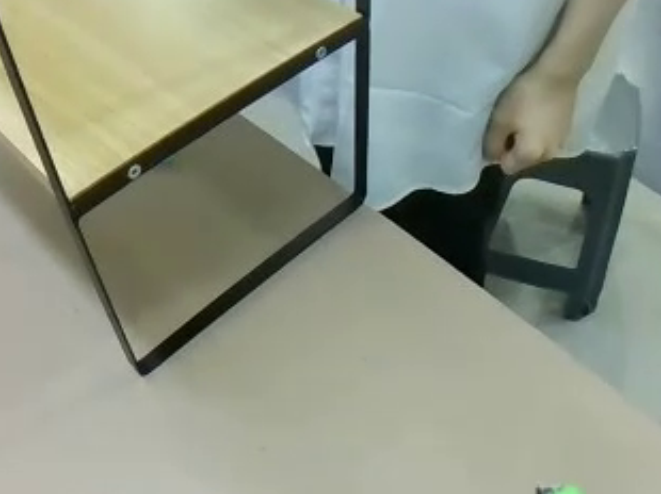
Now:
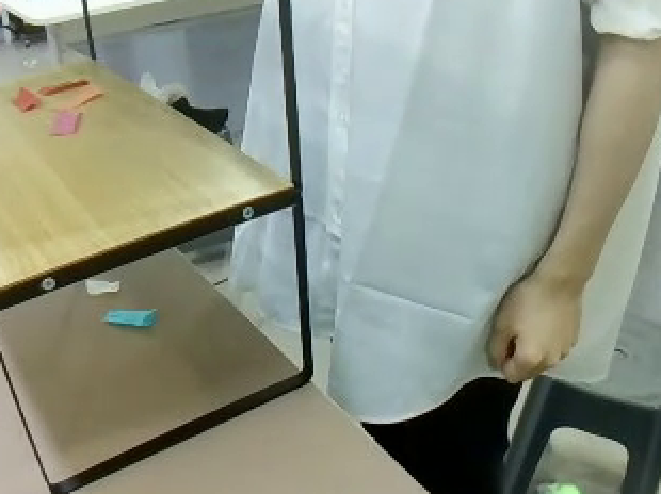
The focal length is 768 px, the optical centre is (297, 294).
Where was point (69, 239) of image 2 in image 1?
[137, 112]
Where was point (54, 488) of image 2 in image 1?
[139, 366]
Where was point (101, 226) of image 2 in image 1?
[167, 90]
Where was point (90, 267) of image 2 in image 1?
[173, 142]
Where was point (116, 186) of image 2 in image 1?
[158, 34]
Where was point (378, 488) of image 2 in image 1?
[466, 312]
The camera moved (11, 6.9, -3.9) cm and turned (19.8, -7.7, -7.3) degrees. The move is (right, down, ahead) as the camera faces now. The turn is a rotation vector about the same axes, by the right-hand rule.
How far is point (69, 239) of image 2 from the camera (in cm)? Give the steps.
In image 1: (137, 112)
Lens distortion: too large to triangulate
Depth ≈ 44.1 cm
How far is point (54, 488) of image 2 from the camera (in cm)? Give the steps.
In image 1: (139, 366)
Lens distortion: too large to triangulate
Depth ≈ 48.7 cm
